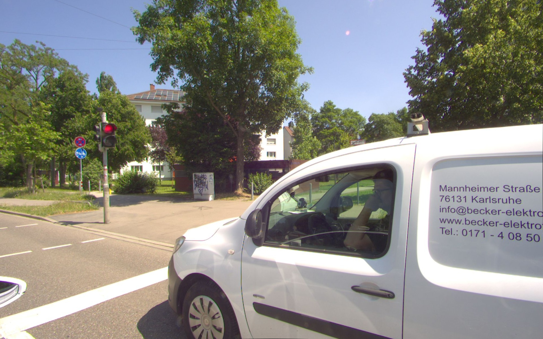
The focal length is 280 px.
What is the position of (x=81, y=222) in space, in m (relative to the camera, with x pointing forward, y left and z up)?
(8.91, 6.10, -1.47)

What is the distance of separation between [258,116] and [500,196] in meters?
15.4

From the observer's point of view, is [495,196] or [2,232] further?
[2,232]

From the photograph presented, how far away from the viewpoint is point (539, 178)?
4.25 feet

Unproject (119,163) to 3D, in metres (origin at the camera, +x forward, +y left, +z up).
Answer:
(30.18, 16.58, 1.18)

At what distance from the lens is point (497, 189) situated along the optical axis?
4.53 ft

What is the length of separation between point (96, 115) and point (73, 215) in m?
23.3

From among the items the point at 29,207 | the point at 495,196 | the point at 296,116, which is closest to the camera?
the point at 495,196

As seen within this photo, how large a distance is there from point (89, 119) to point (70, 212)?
85.5ft

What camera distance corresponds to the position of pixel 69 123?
107 ft

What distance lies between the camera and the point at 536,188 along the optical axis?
1.31m

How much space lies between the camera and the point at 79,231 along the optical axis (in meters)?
7.65

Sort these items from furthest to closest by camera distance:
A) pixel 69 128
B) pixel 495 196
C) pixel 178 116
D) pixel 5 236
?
pixel 69 128 → pixel 178 116 → pixel 5 236 → pixel 495 196

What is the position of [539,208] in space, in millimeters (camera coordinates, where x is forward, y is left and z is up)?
(1286, -1240, -149)

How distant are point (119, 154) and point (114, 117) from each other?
461 cm

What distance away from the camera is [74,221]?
9.01m

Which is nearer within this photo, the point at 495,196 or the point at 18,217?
the point at 495,196

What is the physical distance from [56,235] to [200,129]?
9.63 meters

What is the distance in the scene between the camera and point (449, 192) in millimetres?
1487

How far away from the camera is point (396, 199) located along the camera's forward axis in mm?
1724

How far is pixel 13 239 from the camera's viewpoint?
6.60 metres

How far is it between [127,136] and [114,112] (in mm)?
2655

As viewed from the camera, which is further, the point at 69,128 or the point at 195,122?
the point at 69,128
